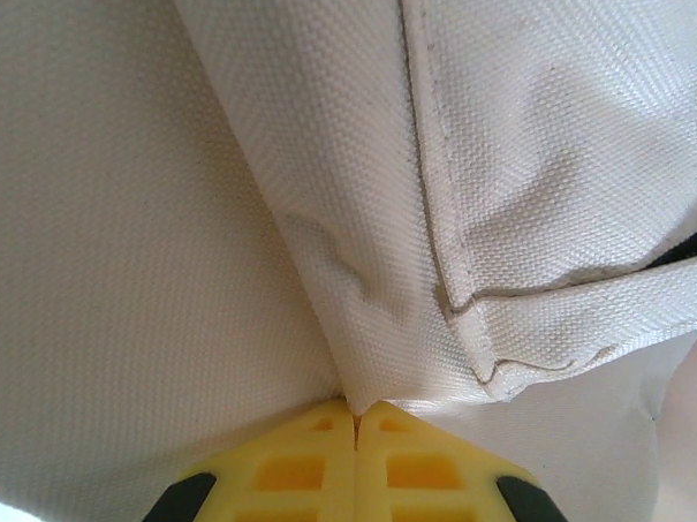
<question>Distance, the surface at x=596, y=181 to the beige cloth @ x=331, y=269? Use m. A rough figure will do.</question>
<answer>I'd say 0.05 m.</answer>
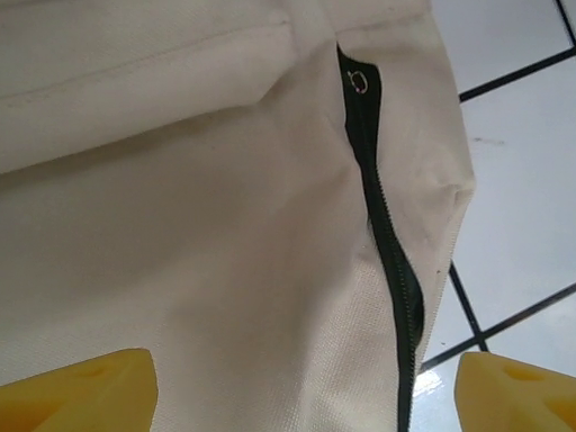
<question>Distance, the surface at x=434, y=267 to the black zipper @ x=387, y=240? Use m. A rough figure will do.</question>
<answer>I'd say 0.03 m.</answer>
